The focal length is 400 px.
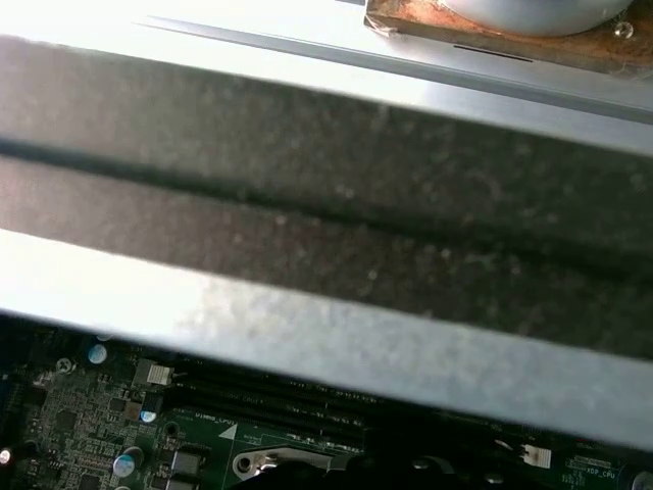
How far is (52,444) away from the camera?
16.0 centimetres

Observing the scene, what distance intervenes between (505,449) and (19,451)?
0.617 feet

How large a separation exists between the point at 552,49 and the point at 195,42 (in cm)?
19.8

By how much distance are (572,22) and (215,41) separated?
0.634ft

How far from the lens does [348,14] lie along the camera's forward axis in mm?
229

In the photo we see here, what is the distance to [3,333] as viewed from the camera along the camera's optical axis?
0.164 metres

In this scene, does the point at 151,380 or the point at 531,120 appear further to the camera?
the point at 531,120

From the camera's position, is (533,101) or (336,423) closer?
(336,423)

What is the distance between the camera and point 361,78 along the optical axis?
0.731 ft

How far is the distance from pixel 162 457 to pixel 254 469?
1.47 inches

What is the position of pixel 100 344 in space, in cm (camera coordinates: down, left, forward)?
(3.9, 9.3, 16.5)

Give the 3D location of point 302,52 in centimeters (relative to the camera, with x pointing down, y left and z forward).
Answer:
(-11.1, 1.4, 22.5)

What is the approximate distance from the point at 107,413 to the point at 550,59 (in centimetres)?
28.2

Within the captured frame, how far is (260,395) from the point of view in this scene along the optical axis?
0.538 feet

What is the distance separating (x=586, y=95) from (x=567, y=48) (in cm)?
2.7

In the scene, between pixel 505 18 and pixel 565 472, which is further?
pixel 505 18

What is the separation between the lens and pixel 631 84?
0.729ft

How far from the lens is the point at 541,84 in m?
0.221

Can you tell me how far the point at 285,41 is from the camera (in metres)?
0.226

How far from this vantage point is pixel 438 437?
0.511 ft

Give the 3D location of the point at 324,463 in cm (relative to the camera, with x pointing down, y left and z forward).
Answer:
(8.5, 0.1, 15.9)
